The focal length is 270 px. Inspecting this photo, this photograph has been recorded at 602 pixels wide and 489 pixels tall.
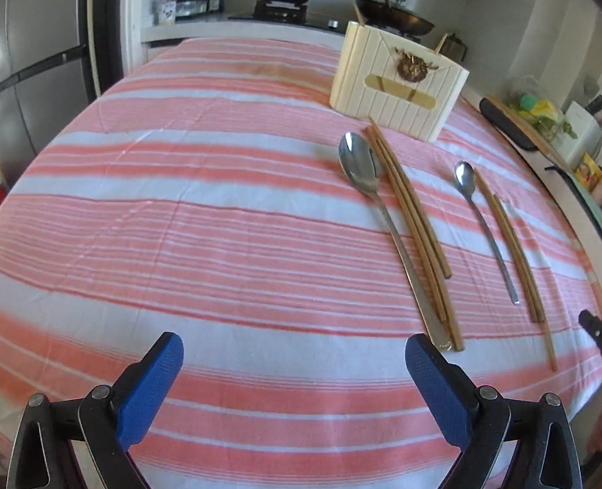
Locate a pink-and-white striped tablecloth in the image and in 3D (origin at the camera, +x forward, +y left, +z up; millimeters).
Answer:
(164, 241), at (154, 86, 3)

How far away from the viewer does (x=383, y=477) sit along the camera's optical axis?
0.301 feet

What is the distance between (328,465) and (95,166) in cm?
28.4

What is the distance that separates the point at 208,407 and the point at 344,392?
0.223ft

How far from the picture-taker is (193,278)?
0.470 ft

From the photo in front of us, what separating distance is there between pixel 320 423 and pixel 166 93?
1.276ft

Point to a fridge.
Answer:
[21,80]

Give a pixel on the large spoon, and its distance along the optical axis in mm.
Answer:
(360,167), 223 mm

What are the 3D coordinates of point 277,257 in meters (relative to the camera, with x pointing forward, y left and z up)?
(0.164, 0.015, -0.008)

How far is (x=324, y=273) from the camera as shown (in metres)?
0.164

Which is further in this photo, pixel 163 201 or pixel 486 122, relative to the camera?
pixel 486 122

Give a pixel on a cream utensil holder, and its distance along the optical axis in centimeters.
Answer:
[399,85], 27.3 centimeters

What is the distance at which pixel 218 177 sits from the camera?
200 millimetres

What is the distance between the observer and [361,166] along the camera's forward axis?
0.733 feet

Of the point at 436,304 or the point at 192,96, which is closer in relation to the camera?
the point at 436,304

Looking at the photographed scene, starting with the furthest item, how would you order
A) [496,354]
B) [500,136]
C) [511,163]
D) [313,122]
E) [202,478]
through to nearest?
[500,136] > [511,163] > [313,122] > [496,354] > [202,478]

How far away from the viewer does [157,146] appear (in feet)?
0.701

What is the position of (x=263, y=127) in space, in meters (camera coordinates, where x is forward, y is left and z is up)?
(0.257, 0.037, 0.121)

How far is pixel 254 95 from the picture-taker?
30.6cm

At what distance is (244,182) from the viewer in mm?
201

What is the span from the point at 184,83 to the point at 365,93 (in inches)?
9.92

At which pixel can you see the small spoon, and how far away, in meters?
(466, 180), 0.265 meters
